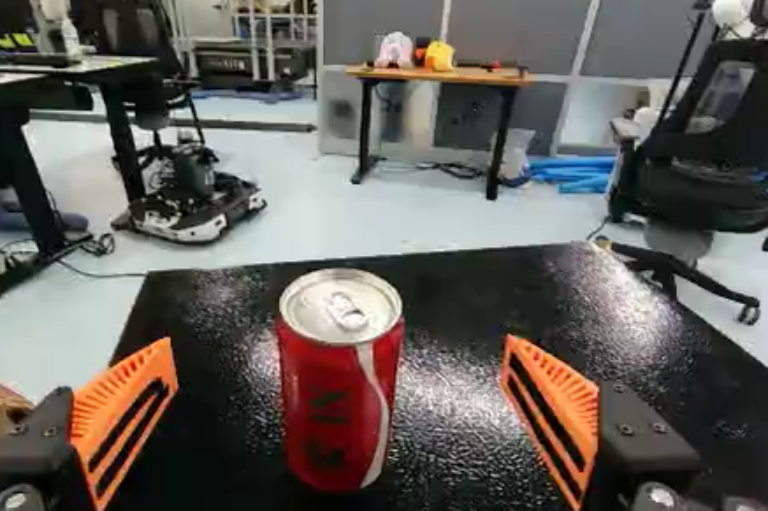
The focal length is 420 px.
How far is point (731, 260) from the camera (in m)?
2.023
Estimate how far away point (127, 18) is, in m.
2.152
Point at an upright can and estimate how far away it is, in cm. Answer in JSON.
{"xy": [327, 418], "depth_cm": 19.2}
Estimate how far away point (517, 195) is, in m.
2.663
